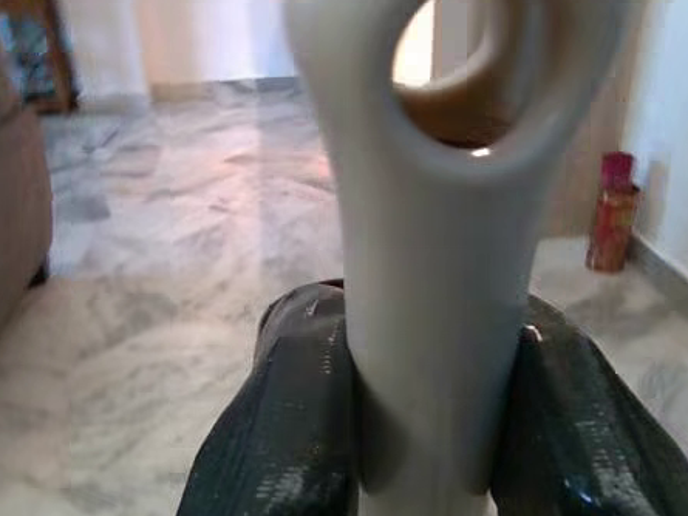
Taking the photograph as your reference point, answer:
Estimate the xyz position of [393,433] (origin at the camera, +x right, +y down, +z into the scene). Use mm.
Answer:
(6, 21, 76)

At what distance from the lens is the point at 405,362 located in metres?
0.068

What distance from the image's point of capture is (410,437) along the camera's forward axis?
7.6cm

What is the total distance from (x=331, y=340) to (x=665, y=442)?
0.038 metres

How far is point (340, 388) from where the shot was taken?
0.231 feet

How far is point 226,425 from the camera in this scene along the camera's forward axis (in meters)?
0.070

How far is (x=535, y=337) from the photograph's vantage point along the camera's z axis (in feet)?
0.257

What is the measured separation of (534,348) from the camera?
0.077 metres

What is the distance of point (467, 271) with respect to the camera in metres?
0.062

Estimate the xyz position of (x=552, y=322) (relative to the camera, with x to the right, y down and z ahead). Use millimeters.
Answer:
(28, 8, 81)

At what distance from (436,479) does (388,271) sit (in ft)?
0.106

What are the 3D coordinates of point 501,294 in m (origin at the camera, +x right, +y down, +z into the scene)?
(0.017, 0.004, 0.065)

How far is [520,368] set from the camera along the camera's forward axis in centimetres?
7.6

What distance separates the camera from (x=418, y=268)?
0.062m
